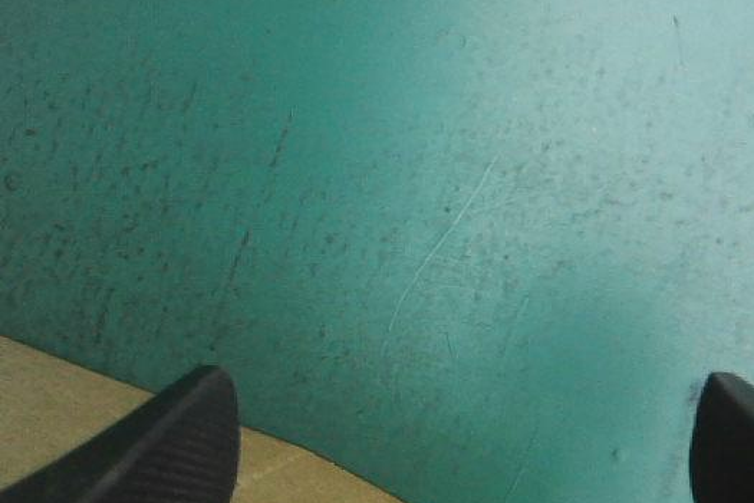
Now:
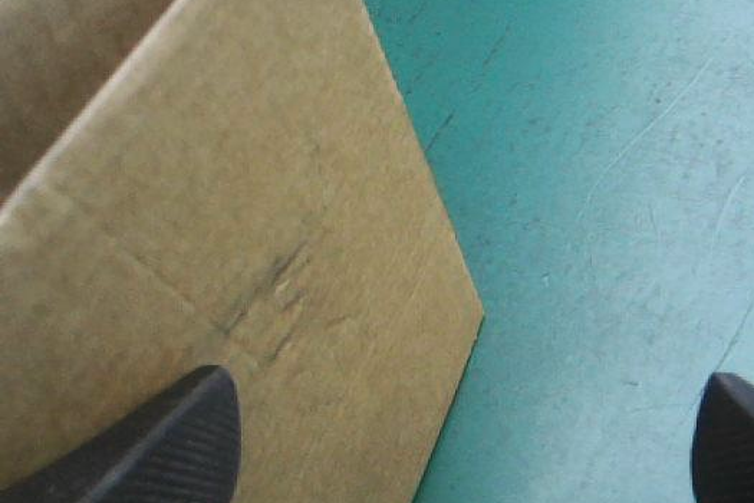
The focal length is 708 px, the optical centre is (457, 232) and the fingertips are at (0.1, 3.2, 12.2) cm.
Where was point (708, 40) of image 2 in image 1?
[493, 132]
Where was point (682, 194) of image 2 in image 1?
[475, 318]
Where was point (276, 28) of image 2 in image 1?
out of view
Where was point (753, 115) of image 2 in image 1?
[536, 225]
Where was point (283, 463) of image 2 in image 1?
out of view
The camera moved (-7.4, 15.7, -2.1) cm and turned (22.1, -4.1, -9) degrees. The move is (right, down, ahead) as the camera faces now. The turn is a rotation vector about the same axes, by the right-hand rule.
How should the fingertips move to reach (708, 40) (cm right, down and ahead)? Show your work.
Same point in image 1: (493, 132)
Lens distortion: small
With the camera's turn undone = (493, 132) rotated by (-22.1, 4.1, 9) degrees = (539, 420)
Parallax in y = 420 - 40 = 380 px
Pixels from centre = 420 - 232 = 188 px
Depth = (focal length * move down - pixels from centre * move ahead) / parallax = (708 * 15.7 - 188 * (-2.1)) / 380 = (11115.6 - (-394.8)) / 380 = 11510.4 / 380 = 30.3 cm
Right of the camera: about 10.6 cm
Down from the camera: about -8.1 cm
Offset = (right, down, depth) - fingertips = (10.6, -8.1, 30.3) - (0.1, 3.2, 12.2) = (10.5, -11.3, 18.1) cm
If I closed now, would that point be between the fingertips? no
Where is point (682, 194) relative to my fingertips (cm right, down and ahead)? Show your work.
Same point in image 1: (475, 318)
Lens distortion: small
With the camera's turn undone = (475, 318) rotated by (-22.1, 4.1, 9) degrees = (493, 631)
Parallax in y = 631 - 194 = 437 px
Pixels from centre = 631 - 232 = 399 px
Depth = (focal length * move down - pixels from centre * move ahead) / parallax = (708 * 15.7 - 399 * (-2.1)) / 437 = (11115.6 - (-837.9)) / 437 = 11953.5 / 437 = 27.4 cm
Right of the camera = (x - centre x) * depth / focal length = (682 - 457) * 27.4 / 708 = 8.7 cm
Down from the camera = (y - centre y) * depth / focal length = (194 - 232) * 27.4 / 708 = -1.5 cm
Offset = (right, down, depth) - fingertips = (8.7, -1.5, 27.4) - (0.1, 3.2, 12.2) = (8.6, -4.7, 15.2) cm
If I closed now, would that point be between the fingertips? no
